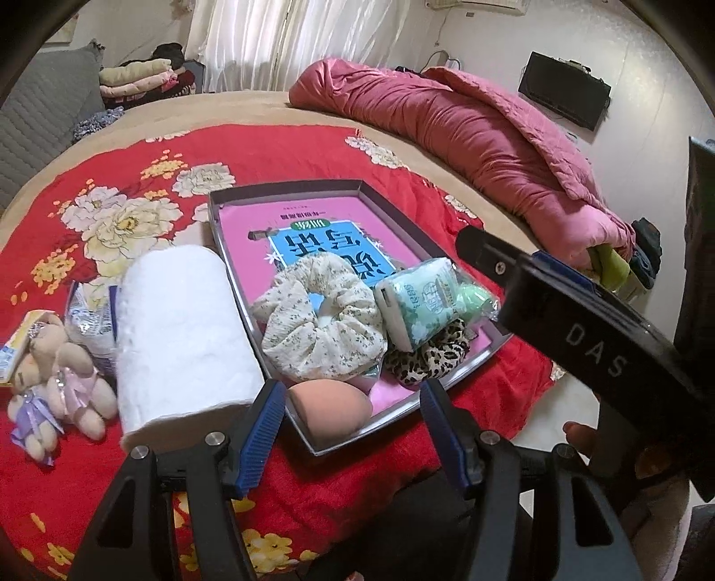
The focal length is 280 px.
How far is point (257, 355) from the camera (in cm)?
16.6
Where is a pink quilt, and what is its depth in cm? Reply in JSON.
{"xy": [469, 130], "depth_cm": 58.1}
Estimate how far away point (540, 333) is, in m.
0.066
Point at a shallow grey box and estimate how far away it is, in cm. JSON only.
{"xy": [286, 190], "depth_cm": 33.1}
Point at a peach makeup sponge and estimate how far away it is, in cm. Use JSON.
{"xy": [331, 409], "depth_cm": 14.3}
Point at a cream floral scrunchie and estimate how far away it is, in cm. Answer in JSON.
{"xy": [322, 313], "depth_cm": 19.5}
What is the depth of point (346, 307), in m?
0.195
